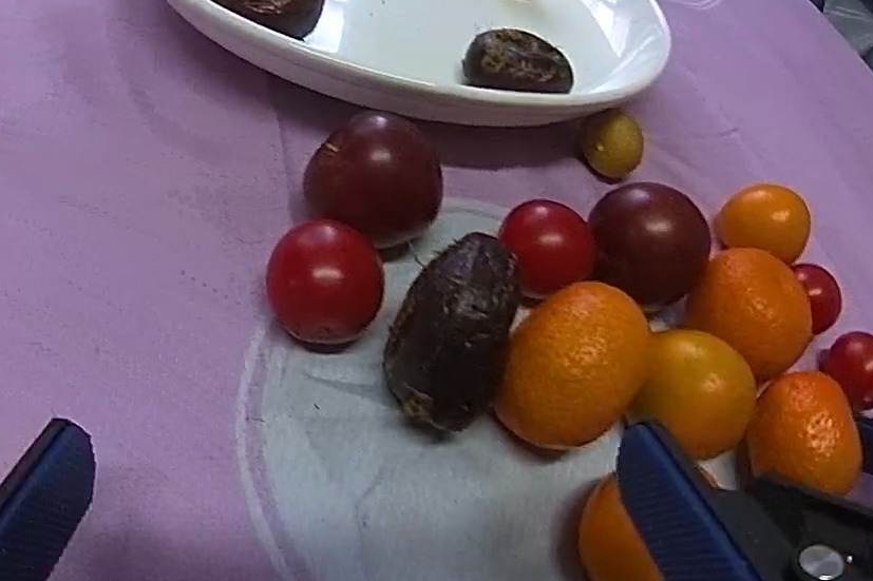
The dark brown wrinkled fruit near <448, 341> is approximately 27 mm in width.
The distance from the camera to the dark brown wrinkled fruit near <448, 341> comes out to 141 mm.
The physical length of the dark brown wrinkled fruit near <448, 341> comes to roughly 46 mm.
